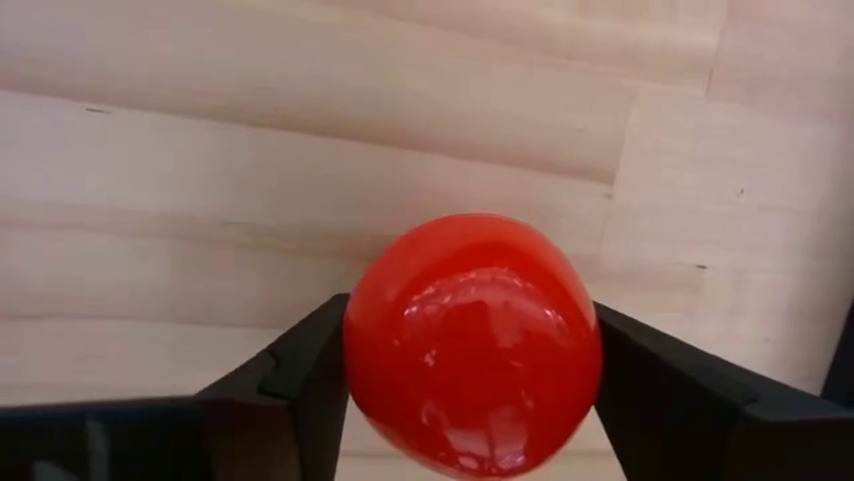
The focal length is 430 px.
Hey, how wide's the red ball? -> 5.1 cm
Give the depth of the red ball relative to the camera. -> 7.8 cm
